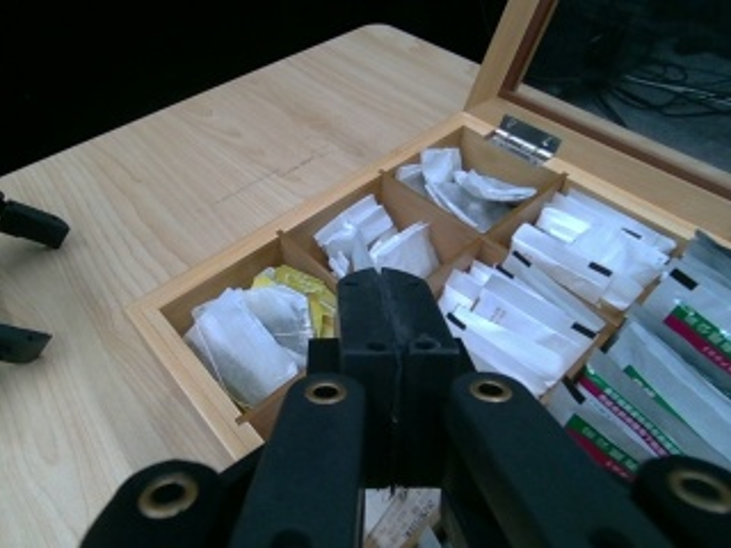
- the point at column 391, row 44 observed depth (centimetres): 55
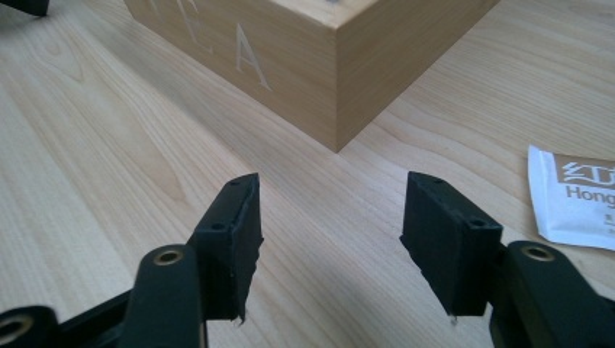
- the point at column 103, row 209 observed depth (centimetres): 17
